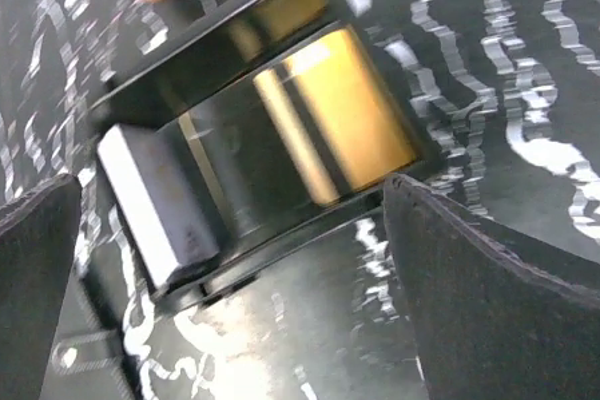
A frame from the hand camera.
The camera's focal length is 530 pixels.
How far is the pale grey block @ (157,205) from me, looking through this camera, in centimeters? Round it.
Around 28cm.
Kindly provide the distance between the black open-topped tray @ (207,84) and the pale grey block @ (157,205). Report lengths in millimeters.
Roughly 78mm.
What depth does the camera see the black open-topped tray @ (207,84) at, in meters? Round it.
Somewhere near 0.31m.
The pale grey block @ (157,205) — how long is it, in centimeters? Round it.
About 9cm.
